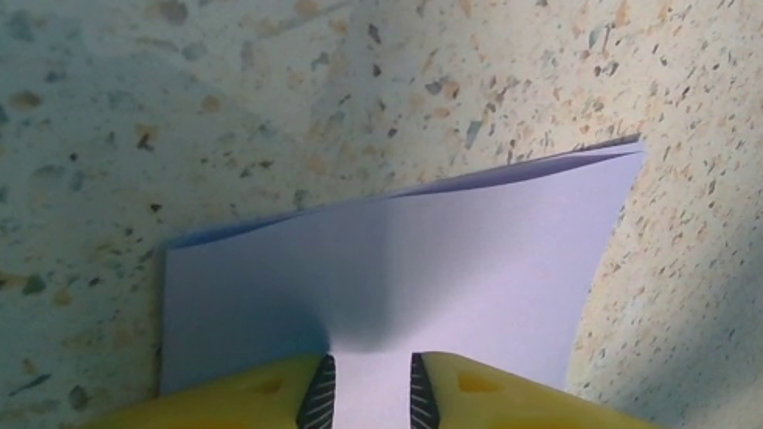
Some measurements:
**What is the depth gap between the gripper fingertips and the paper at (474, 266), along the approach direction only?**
0.017 meters

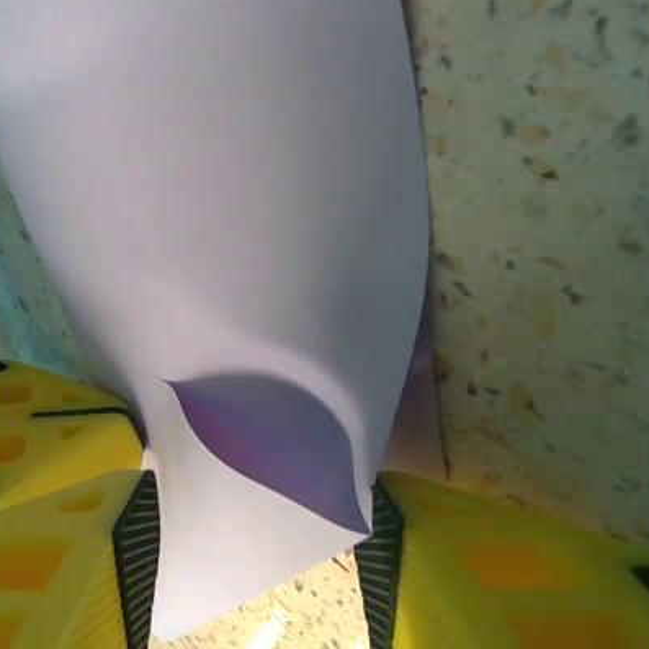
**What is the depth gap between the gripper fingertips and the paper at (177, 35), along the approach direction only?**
0.029 meters

